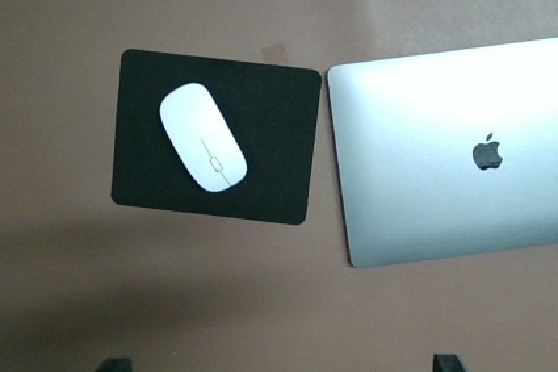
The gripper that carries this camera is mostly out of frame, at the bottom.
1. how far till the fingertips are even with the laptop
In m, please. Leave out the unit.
0.36
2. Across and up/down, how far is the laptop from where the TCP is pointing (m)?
0.18 to the right, then 0.06 up
